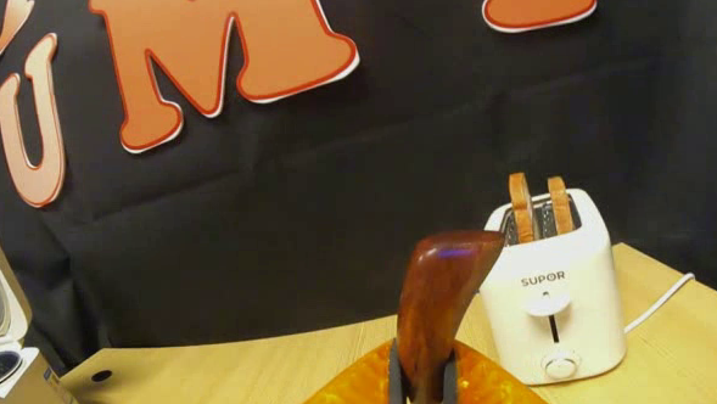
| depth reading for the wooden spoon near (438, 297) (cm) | 10 |
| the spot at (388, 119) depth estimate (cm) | 40 |
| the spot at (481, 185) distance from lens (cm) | 41 |
